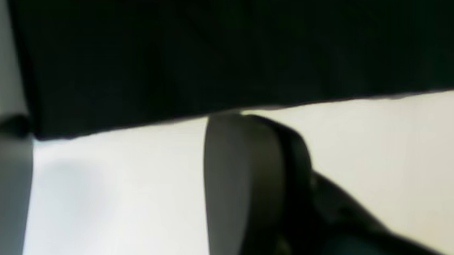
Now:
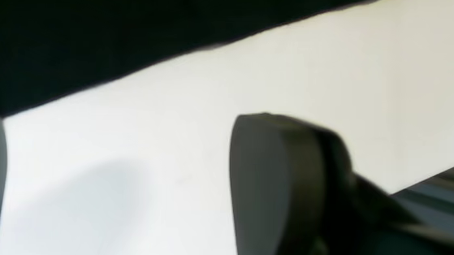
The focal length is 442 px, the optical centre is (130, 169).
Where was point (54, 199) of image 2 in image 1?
[115, 216]
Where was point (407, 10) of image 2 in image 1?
[426, 110]
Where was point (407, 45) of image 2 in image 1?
[425, 140]
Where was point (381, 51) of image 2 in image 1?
[403, 141]
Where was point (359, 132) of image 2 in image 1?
[381, 210]
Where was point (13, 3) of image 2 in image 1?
[118, 40]
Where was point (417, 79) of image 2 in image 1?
[432, 171]
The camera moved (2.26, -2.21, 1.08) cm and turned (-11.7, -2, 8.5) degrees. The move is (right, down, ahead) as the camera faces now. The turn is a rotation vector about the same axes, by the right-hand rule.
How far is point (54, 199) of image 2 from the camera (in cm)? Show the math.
Same point in image 1: (115, 216)
Lens distortion: small
Without the rotation = (115, 216) rotated by (11.7, 2, -8.5) degrees = (131, 126)
Disparity in x = 131 - 54 = 77 px
Pixels from centre = 131 - 130 = 1 px
Depth = (focal length * move right - pixels from centre * move ahead) / disparity = (442 * 2.26 - 1 * 1.08) / 77 = (998.92 - 1.08) / 77 = 997.84 / 77 = 13.0 cm
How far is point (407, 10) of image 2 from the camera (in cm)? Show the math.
Same point in image 1: (426, 110)
Lens distortion: small
Without the rotation = (426, 110) rotated by (11.7, 2, -8.5) degrees = (448, -38)
Disparity in y = -38 - 10 = -48 px
Pixels from centre = -38 - 169 = -207 px
Depth = (focal length * move down - pixels from centre * move ahead) / disparity = (442 * (-2.21) - (-207) * 1.08) / (-48) = (-976.82 - (-223.56)) / (-48) = -753.26 / (-48) = 15.7 cm
